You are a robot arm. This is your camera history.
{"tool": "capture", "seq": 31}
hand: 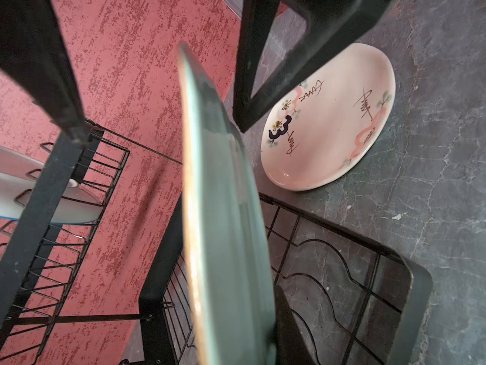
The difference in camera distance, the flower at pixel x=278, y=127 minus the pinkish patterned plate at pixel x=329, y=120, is 0.08 m.
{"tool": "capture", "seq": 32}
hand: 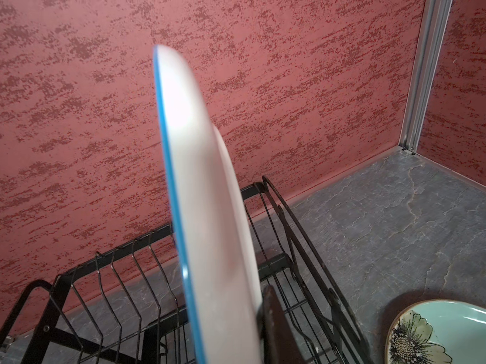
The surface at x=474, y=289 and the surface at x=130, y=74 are 0.62 m apart.
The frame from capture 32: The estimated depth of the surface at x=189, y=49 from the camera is 0.33 m.
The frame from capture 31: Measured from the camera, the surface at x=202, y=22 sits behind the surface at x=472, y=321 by 0.46 m.
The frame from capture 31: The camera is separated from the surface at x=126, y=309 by 0.62 m.
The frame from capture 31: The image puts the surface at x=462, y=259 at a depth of 0.14 m.
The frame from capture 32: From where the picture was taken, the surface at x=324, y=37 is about 0.38 m away.
